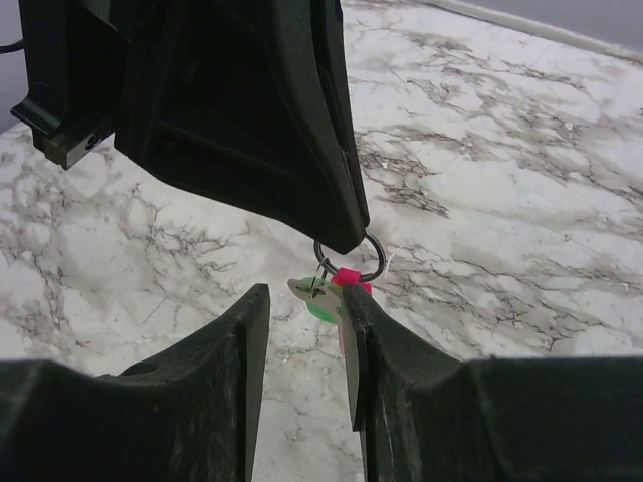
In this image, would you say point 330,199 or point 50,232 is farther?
point 50,232

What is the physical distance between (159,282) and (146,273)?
19mm

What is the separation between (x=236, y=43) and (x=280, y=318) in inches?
10.48

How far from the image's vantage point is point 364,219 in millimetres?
145

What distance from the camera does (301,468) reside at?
0.896 feet

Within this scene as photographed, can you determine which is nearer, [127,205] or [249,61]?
[249,61]

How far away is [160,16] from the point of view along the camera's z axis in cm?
8.1

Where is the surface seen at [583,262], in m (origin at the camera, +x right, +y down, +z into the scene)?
(0.222, 0.017, 0.334)

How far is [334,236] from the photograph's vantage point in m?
0.144

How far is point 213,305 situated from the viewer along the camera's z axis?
0.351m

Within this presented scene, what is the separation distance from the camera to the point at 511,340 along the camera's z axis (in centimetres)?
30.5

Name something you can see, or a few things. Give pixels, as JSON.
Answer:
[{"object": "thin round metal keyring", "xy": [380, 264]}, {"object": "pink-red plastic-headed key", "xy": [348, 277]}, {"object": "short bright green plastic-headed key", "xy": [320, 301]}]

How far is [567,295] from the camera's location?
32.0 cm

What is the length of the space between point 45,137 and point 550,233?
14.76 inches

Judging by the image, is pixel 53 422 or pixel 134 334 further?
pixel 134 334

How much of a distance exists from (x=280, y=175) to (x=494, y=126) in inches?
15.11

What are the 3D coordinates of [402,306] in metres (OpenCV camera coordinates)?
(0.066, 0.053, 0.331)

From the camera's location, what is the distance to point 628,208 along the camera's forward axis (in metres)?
0.359
